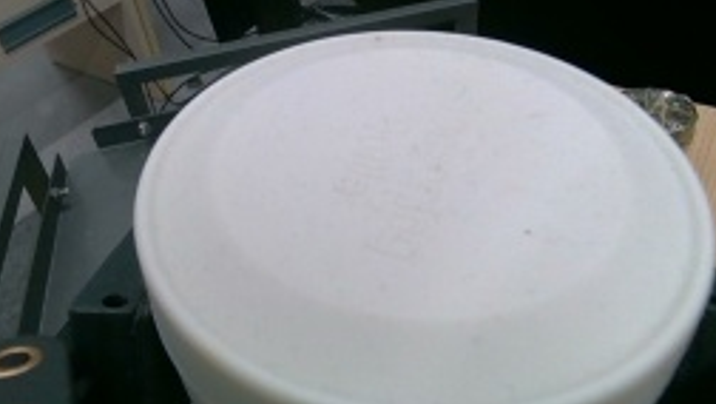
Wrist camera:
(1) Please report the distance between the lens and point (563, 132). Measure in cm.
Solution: The range from the camera to point (563, 132) is 7.6 centimetres.
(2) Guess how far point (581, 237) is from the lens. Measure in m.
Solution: Point (581, 237) sits 0.065 metres from the camera.
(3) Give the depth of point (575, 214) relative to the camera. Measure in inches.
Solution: Looking through the camera, point (575, 214) is about 2.7 inches away.
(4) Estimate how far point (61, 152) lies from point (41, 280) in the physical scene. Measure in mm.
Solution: Point (41, 280) and point (61, 152) are 1626 millimetres apart.
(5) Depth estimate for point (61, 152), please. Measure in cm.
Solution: The estimated depth of point (61, 152) from the camera is 178.2 centimetres.
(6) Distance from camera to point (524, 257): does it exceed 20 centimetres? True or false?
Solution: false
